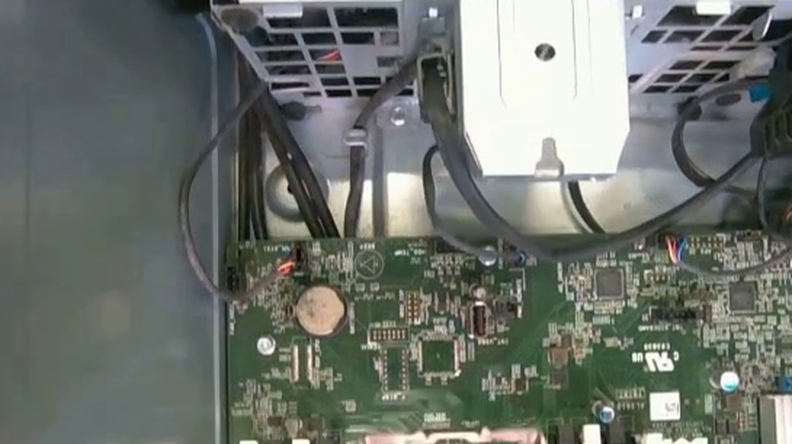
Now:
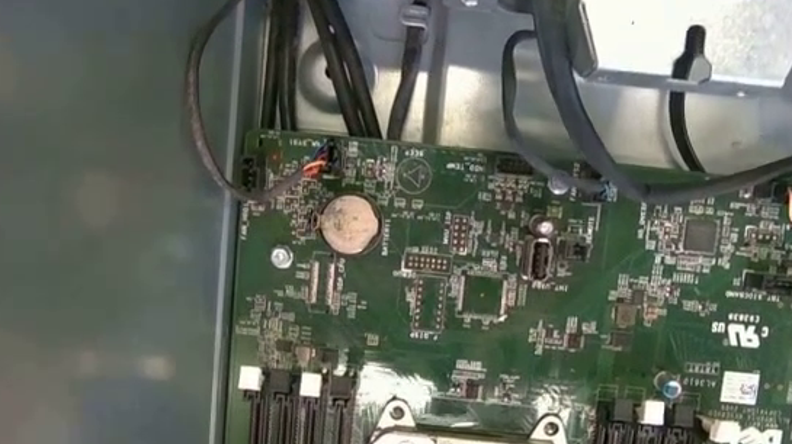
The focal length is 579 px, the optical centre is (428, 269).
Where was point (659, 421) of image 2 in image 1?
[597, 442]
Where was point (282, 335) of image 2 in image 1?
[272, 412]
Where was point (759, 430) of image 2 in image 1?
[687, 440]
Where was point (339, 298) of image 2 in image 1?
[318, 374]
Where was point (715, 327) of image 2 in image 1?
[635, 357]
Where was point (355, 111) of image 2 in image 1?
[315, 217]
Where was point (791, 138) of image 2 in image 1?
[669, 196]
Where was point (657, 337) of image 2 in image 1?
[588, 372]
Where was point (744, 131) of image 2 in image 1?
[632, 194]
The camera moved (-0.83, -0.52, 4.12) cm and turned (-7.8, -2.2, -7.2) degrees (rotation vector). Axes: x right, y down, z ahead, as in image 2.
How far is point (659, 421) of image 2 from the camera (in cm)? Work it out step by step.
In image 1: (597, 442)
Lens distortion: small
Without the rotation = (597, 442) rotated by (7.8, 2.2, 7.2) degrees = (598, 381)
Disparity in x = 598 - 659 = -61 px
Pixels from centre = 598 - 428 = 170 px
Depth = (focal length × move right - pixels from centre × move ahead) / disparity = (579 × (-0.83) - 170 × 4.12) / (-61) = (-480.57 - 700.4) / (-61) = -1180.97 / (-61) = 19.4 cm
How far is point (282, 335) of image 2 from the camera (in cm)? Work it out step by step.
In image 1: (272, 412)
Lens distortion: small
Without the rotation = (272, 412) rotated by (7.8, 2.2, 7.2) degrees = (287, 311)
Disparity in y = 311 - 335 = -24 px
Pixels from centre = 311 - 269 = 42 px
Depth = (focal length × move down - pixels from centre × move ahead) / disparity = (579 × (-0.52) - 42 × 4.12) / (-24) = (-301.08 - 173.04) / (-24) = -474.12 / (-24) = 19.8 cm
